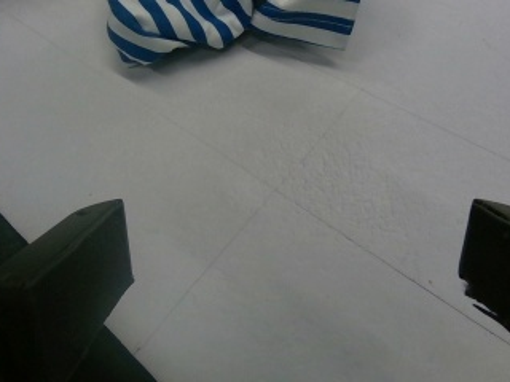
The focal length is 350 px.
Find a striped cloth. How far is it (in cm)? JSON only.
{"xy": [156, 27], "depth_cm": 22.1}
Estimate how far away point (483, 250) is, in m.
0.085
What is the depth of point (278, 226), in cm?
18.7
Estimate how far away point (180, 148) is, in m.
0.217
